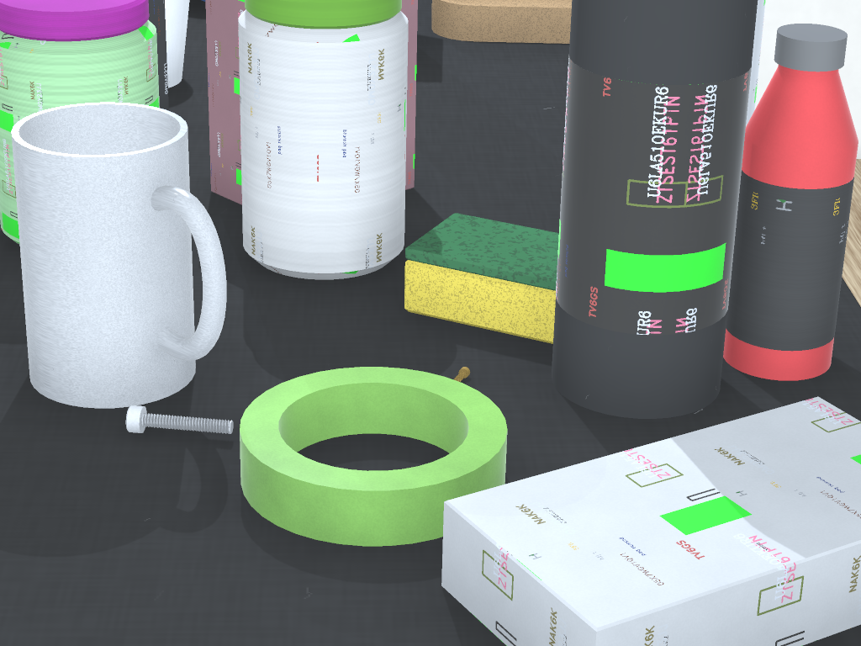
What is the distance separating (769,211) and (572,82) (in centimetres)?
11.1

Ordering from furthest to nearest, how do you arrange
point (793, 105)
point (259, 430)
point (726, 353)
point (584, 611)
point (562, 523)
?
point (726, 353)
point (793, 105)
point (259, 430)
point (562, 523)
point (584, 611)

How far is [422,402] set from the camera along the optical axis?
0.765 meters

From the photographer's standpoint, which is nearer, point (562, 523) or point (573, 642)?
point (573, 642)

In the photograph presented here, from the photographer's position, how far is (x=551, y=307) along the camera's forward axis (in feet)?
2.803

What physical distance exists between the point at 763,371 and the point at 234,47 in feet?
1.128

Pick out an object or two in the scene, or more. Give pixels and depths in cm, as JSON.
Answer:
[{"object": "sponge", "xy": [485, 276], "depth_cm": 86.6}]

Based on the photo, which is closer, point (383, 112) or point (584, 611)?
point (584, 611)

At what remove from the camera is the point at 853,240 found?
10.598 ft

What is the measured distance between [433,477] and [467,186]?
388mm

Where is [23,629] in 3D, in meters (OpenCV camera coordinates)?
(-0.142, 0.107, 0.639)

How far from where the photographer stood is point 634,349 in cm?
78.3

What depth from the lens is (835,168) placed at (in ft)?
2.606

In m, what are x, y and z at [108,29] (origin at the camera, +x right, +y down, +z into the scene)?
(-0.159, -0.144, 0.904)

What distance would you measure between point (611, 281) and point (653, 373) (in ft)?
0.149

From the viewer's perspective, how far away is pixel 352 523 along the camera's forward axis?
2.267ft

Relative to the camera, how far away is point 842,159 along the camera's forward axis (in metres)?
0.795

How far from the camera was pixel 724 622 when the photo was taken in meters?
0.613
